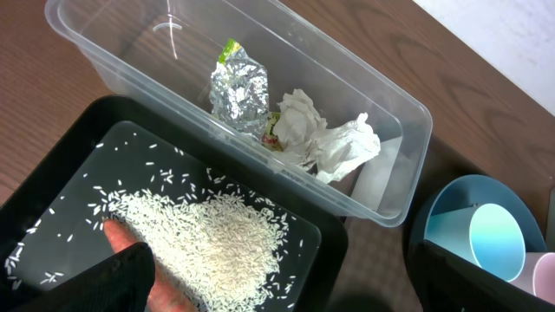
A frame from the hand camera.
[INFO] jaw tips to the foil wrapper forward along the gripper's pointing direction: 8.7 inches.
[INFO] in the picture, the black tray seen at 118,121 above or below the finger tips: Above.
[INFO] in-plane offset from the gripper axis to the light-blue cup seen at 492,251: Right by 9.3 inches / down by 6.2 inches.
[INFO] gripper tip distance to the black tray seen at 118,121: 9.6 inches.
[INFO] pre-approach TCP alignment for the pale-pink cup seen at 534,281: Right by 10.2 inches / down by 6.6 inches.
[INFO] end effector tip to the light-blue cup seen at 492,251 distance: 12.8 inches.
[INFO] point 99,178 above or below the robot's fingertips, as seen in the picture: Above.
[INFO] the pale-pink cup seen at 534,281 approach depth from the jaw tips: 5.1 inches.
